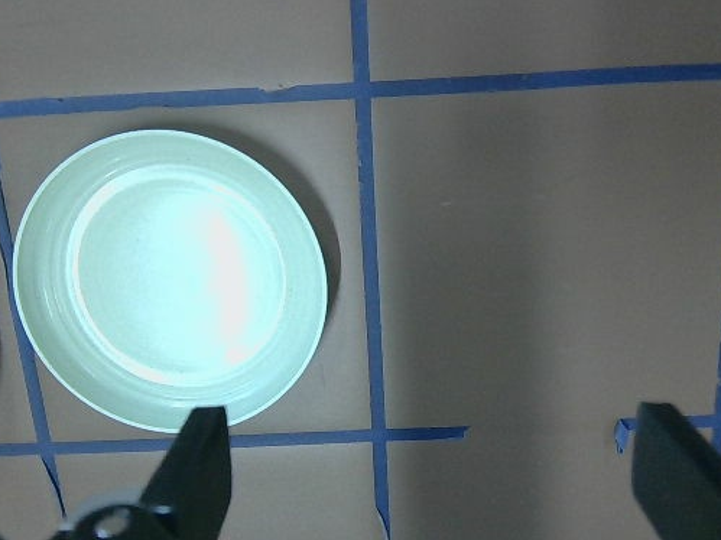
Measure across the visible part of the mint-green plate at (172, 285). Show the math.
Real size ≈ 19.6 cm
Edge pixels: (16, 300), (321, 258)
Size in pixels = √((321 − 16)² + (300 − 258)²) = 308 px
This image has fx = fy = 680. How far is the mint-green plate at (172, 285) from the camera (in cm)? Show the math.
Depth = focal length × real size / size in pixels = 680 × 19.6 / 308 = 43.3 cm
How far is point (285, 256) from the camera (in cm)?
43.5
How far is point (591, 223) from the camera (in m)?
0.437
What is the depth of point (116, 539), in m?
0.097
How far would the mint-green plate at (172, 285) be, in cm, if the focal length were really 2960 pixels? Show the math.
Depth = focal length × real size / size in pixels = 2960 × 19.6 / 308 = 188.4 cm
